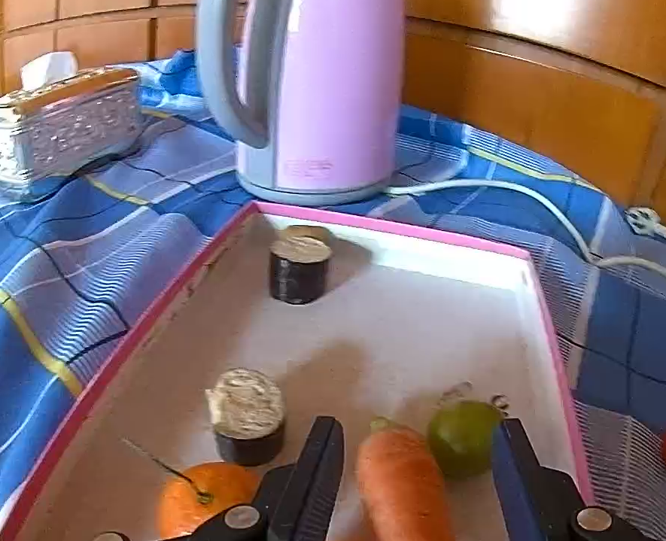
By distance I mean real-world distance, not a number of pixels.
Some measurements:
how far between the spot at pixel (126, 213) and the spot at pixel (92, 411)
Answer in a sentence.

It's about 9.4 inches.

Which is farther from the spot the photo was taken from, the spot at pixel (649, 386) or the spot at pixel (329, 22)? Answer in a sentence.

The spot at pixel (329, 22) is deeper.

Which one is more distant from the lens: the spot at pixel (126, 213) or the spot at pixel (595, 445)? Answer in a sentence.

The spot at pixel (126, 213) sits farther back.

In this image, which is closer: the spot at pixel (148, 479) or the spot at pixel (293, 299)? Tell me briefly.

Closer: the spot at pixel (148, 479)

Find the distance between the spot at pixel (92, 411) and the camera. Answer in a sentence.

That's 6.3 inches.

